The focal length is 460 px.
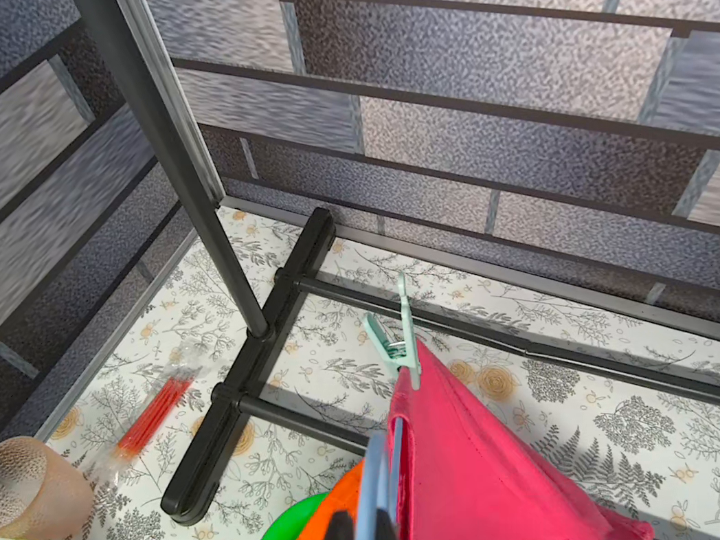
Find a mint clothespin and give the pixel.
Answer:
(413, 367)

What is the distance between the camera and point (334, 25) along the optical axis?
0.475m

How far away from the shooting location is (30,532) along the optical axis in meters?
0.416

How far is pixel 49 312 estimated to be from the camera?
0.563 m

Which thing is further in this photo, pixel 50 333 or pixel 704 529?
pixel 50 333

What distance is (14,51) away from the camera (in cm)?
45.5

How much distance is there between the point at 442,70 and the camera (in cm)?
46.7

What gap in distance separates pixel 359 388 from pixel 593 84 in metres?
0.370

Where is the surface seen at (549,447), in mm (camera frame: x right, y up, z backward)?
(192, -169, -474)

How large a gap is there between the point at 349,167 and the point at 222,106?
0.189 metres

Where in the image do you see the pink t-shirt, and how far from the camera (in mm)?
(508, 499), 339 mm

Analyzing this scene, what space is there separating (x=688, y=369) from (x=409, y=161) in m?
0.375

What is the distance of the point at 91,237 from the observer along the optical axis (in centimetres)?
59.3

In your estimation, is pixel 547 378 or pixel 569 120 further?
pixel 547 378

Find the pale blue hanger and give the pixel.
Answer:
(376, 470)

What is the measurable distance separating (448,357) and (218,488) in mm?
283

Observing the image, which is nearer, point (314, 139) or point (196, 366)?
point (196, 366)

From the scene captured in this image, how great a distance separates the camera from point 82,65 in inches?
20.67

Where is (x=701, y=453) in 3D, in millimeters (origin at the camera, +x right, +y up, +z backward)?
(333, -168, -459)

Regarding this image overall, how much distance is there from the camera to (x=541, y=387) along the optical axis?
1.679 ft
